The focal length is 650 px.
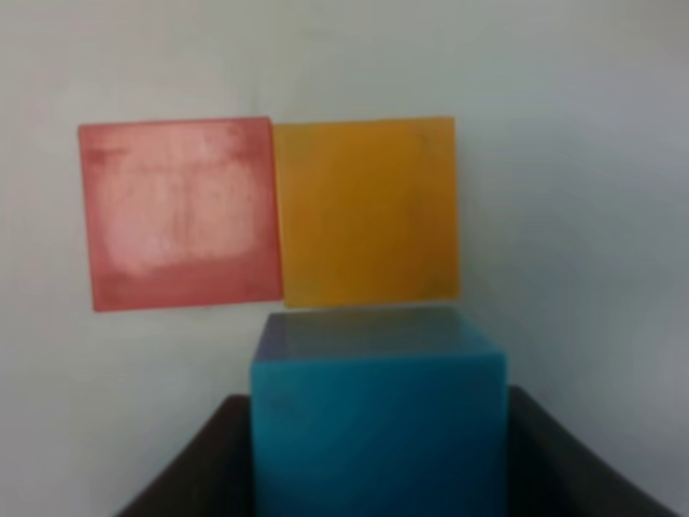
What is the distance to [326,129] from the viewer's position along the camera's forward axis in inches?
5.58

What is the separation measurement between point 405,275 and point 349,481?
5.1 cm

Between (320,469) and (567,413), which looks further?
(567,413)

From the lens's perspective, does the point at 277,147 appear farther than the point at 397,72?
No

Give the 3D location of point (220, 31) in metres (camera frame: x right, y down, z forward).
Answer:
(-0.033, -0.062, 0.177)

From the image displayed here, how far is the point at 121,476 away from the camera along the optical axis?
0.362 feet

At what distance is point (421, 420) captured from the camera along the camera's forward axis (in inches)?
4.27

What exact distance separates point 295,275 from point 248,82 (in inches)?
2.52

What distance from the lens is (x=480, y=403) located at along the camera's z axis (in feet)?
0.358

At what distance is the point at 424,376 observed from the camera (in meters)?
0.108

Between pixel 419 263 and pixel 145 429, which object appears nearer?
pixel 419 263

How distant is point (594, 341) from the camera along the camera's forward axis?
188 millimetres

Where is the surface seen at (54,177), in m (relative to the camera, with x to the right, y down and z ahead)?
(-0.077, -0.023, 0.175)

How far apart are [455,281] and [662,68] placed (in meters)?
0.097

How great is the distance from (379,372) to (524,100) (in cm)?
10.9

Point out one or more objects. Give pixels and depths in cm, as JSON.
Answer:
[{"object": "blue cube", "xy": [379, 414], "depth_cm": 10.8}]

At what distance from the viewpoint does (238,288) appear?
0.476ft

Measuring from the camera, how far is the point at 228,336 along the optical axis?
180mm
